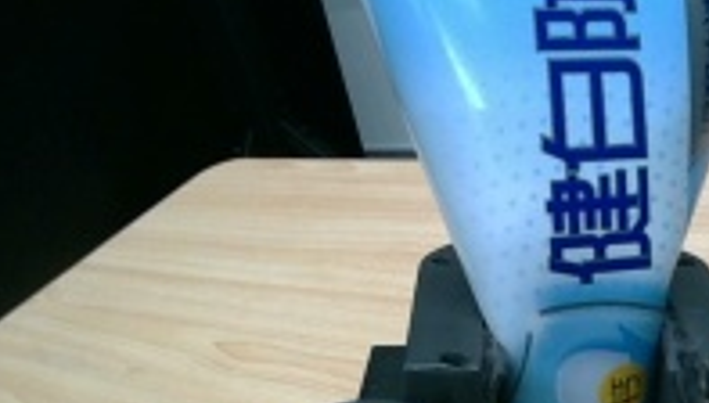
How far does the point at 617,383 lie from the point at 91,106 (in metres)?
1.52

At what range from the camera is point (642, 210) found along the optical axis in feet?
0.25

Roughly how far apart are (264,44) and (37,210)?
51.7 centimetres

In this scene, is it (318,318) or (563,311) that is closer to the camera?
(563,311)

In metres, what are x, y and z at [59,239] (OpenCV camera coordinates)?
(-0.514, 0.071, 1.498)

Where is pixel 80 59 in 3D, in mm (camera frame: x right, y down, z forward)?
(-466, -245, 1486)

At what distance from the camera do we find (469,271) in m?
0.08

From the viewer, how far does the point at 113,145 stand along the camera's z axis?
1.55m

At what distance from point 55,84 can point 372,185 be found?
111.6 centimetres

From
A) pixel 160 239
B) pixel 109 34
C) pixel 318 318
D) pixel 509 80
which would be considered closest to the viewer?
pixel 509 80

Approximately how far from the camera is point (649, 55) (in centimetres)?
7.4

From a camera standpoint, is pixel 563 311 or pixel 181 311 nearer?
pixel 563 311

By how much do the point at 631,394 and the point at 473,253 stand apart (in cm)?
2.3

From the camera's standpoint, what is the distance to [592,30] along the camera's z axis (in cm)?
7.4

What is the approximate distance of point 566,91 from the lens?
2.93 inches

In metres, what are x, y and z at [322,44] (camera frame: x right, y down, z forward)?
(-0.059, -0.332, 1.731)

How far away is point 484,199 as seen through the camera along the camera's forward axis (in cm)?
7.8

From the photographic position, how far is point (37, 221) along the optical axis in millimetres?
1465

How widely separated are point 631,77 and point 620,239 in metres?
0.02

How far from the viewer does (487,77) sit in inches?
2.99

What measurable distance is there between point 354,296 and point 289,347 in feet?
0.13

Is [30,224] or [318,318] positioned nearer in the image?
[318,318]

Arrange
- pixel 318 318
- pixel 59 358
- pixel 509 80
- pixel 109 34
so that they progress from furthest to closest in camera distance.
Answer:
pixel 109 34, pixel 59 358, pixel 318 318, pixel 509 80
